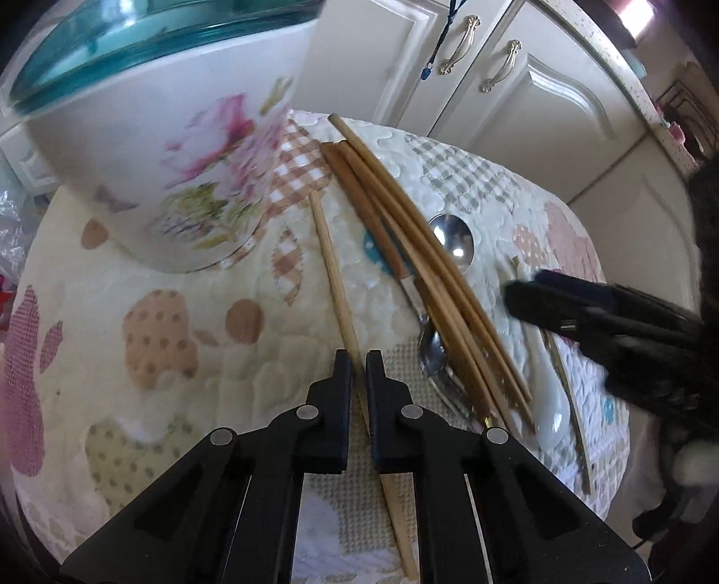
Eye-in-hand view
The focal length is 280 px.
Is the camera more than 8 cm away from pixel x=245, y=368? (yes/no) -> yes
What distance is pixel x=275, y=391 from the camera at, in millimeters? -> approx. 118 mm
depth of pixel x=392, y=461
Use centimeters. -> approx. 6.7 cm
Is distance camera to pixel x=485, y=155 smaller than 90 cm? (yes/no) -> yes
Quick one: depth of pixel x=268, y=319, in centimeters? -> approx. 13.0 cm
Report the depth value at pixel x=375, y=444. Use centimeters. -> approx. 7.2 cm
